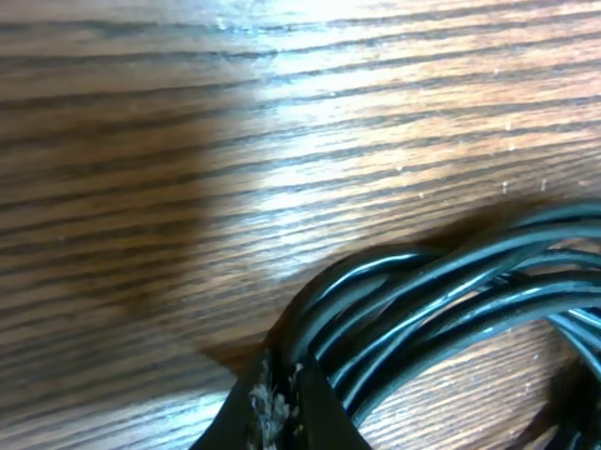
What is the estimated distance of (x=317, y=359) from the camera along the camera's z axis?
0.094 metres

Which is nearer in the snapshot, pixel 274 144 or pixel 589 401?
pixel 274 144

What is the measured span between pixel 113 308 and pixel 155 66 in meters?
0.047

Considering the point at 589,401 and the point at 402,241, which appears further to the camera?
the point at 589,401

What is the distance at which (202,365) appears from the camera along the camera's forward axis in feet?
0.298

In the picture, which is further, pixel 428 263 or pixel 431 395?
pixel 431 395

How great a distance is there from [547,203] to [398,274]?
0.048 meters

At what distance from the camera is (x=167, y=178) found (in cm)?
7.7

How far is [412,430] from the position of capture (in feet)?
0.396

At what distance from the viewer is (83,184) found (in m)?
0.072

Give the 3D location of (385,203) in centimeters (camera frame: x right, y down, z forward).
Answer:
(1.9, -0.5, 9.4)

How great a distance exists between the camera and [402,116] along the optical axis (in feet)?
0.292

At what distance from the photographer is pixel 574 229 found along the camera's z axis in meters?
0.102

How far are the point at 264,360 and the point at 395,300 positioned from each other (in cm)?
3.4

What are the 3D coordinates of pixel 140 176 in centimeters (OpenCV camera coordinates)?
(-3.0, -0.9, 7.5)

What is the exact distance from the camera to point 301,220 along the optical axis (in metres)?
0.088

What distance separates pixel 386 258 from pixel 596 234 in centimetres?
5.6

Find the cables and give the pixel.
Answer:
[477,294]
